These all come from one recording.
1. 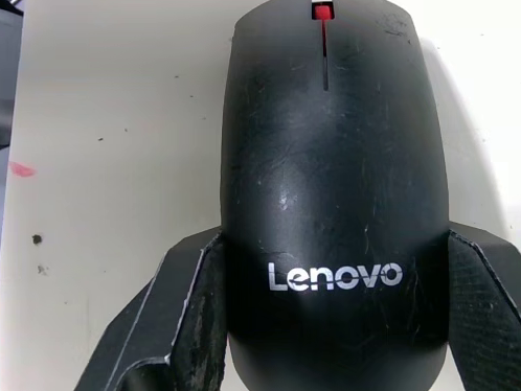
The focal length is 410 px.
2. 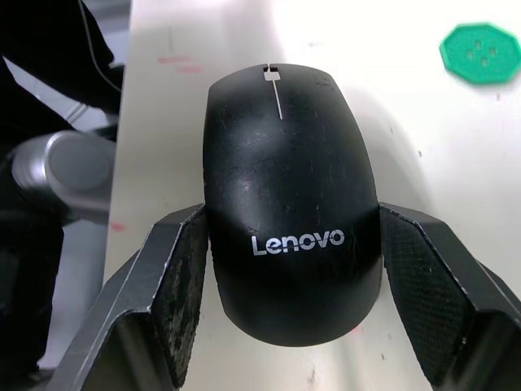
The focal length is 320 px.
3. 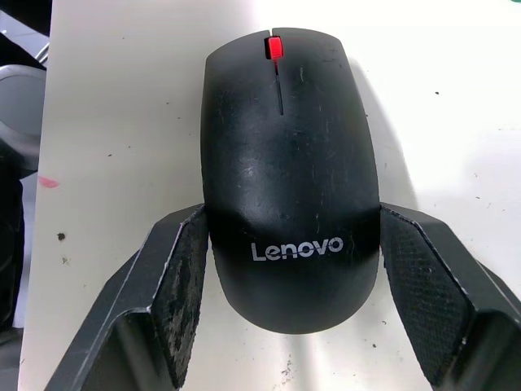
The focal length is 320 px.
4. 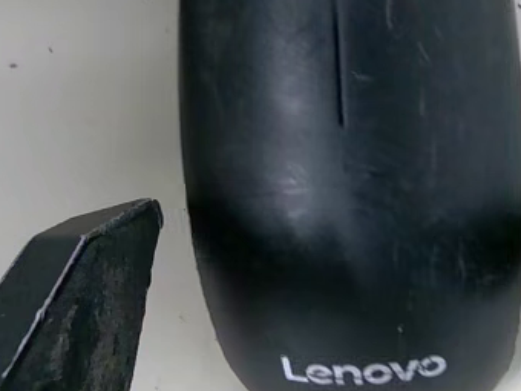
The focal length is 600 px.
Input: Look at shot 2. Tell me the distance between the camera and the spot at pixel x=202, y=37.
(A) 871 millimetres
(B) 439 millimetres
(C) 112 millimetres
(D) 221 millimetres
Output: D
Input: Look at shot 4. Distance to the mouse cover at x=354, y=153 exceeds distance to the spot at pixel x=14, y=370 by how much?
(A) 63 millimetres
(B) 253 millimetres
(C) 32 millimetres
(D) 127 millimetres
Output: C
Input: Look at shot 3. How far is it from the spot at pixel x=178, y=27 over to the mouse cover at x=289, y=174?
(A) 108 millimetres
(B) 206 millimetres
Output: A
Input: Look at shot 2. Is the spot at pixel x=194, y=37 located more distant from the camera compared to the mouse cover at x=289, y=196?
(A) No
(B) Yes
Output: B
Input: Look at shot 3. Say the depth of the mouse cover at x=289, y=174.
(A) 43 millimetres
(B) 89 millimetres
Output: B
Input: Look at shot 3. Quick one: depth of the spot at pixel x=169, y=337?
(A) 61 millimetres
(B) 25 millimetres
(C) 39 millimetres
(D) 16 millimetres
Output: A
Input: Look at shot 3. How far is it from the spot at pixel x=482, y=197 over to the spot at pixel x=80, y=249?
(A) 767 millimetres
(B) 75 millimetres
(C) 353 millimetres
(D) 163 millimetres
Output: D
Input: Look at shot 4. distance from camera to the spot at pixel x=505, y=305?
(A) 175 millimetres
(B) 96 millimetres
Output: B
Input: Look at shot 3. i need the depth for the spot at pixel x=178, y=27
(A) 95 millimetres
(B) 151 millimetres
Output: B
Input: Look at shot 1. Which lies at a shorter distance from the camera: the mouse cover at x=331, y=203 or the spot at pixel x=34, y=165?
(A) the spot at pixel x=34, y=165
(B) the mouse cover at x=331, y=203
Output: B
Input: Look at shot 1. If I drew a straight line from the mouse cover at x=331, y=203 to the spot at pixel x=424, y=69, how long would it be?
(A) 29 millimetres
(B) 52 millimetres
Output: B
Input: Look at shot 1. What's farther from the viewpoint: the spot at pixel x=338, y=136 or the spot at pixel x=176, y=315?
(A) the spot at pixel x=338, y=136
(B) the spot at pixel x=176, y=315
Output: A
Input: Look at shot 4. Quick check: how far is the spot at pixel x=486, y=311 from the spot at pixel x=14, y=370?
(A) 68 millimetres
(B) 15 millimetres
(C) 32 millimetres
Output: A
